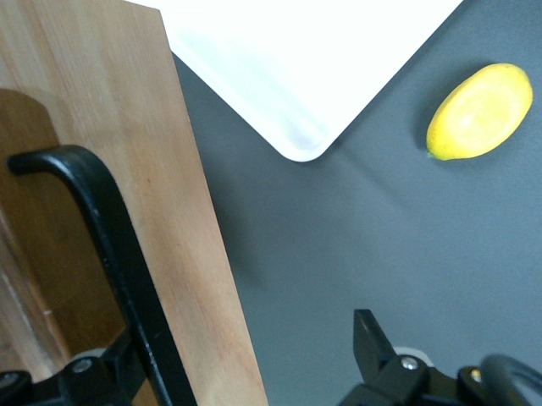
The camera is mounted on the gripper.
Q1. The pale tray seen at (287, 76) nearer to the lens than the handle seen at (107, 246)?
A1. no

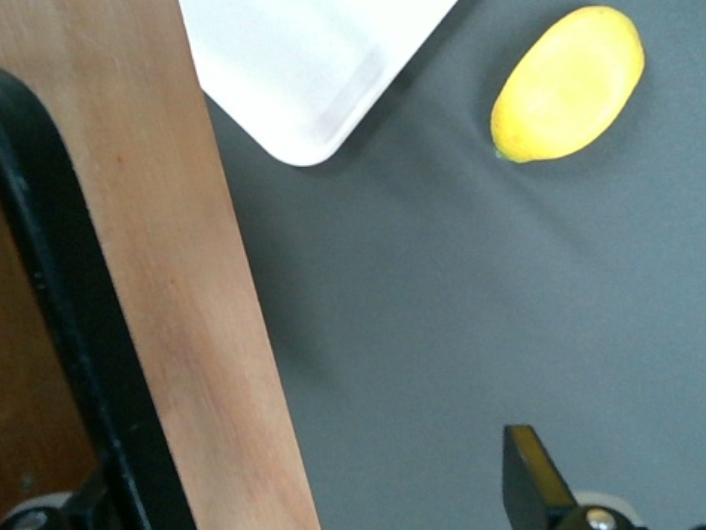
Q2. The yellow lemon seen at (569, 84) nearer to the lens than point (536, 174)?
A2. yes

